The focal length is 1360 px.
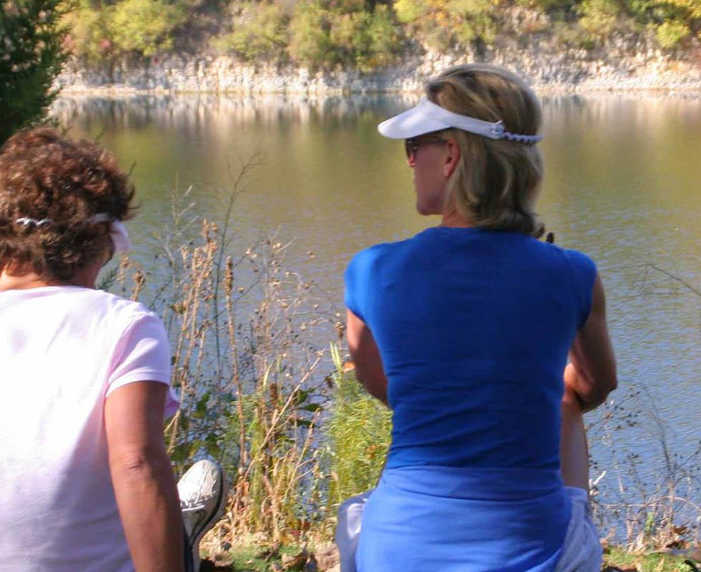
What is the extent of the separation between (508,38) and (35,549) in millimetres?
41286

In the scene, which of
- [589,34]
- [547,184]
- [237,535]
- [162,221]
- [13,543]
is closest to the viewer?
[13,543]

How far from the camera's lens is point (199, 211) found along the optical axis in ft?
48.1

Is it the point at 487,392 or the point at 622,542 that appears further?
the point at 622,542

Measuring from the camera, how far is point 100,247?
8.67 ft

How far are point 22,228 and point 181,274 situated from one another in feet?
17.6

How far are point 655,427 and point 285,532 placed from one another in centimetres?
345

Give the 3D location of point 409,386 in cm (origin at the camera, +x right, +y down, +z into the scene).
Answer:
(12, 20, 273)

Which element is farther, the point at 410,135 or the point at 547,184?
the point at 547,184

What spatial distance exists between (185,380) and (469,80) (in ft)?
10.1

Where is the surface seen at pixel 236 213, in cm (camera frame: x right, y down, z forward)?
(-126, -80, 1510)

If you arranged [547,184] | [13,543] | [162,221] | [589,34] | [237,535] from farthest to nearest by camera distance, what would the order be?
[589,34], [547,184], [162,221], [237,535], [13,543]

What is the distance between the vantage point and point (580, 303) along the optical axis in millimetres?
2743

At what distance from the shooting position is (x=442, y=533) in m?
2.71

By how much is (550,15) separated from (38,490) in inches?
1638

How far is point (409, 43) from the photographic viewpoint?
4310 cm

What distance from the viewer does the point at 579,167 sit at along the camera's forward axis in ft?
61.8

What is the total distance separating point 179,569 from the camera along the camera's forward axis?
2.55 meters

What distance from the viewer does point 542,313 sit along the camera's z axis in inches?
105

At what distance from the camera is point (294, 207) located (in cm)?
1556

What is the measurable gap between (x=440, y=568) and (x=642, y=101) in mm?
33535

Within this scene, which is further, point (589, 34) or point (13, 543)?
point (589, 34)

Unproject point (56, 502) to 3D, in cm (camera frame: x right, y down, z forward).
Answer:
(-54, 40, 256)
